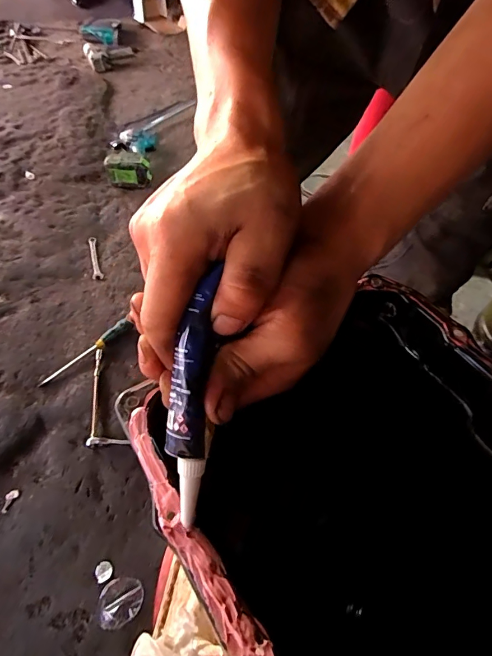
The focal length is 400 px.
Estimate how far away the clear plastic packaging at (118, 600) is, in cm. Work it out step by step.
Edges: (118, 577), (118, 630)
Physical span across the view ≈ 8.6 cm
Span in pixels = 630 − 577 = 53 px
Distance = focal length × physical span ÷ span in pixels = 400 × 8.6 ÷ 53 = 64.9 cm
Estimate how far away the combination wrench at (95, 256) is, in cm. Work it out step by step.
Edges: (93, 237), (98, 280)
Physical span across the view ≈ 12.0 cm
Span in pixels = √((98 − 93)² + (280 − 237)²) = 43 px
Distance = focal length × physical span ÷ span in pixels = 400 × 12.0 ÷ 43 = 111.6 cm
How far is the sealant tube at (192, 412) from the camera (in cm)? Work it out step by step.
Edges: (211, 265), (187, 530)
Physical span across the view ≈ 13.3 cm
Span in pixels = √((211 − 187)² + (530 − 265)²) = 266 px
Distance = focal length × physical span ÷ span in pixels = 400 × 13.3 ÷ 266 = 20.0 cm
